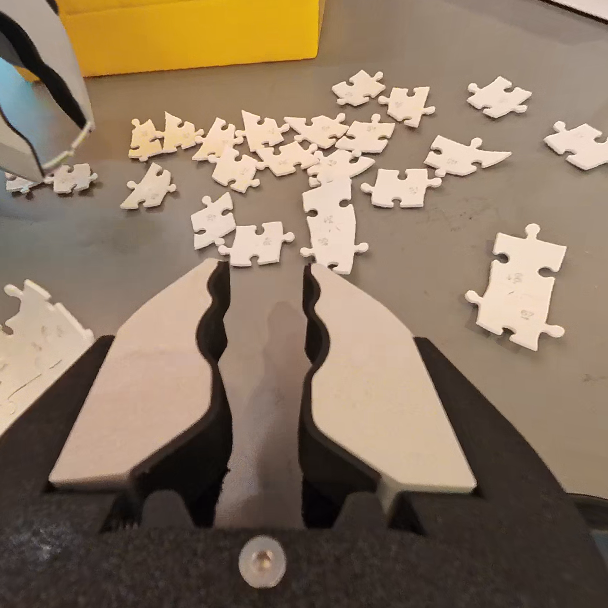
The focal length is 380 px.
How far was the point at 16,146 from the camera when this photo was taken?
17.2cm

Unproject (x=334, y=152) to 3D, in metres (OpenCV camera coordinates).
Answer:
(0.016, -0.094, 0.235)

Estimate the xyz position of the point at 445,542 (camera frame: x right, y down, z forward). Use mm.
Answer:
(20, 34, 58)

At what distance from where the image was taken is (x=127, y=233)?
0.727 ft

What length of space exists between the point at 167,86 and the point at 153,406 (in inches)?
12.03

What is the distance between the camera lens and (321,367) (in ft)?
0.279

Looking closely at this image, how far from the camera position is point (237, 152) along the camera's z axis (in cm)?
24.2

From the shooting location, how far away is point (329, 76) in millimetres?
276

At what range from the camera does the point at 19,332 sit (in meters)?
0.156

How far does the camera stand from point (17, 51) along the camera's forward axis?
17.7 cm

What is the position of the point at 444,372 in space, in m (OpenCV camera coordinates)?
(0.030, 0.015, 0.087)

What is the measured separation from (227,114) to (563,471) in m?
0.275

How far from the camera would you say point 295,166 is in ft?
0.775

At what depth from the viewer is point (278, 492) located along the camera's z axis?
15.1 cm
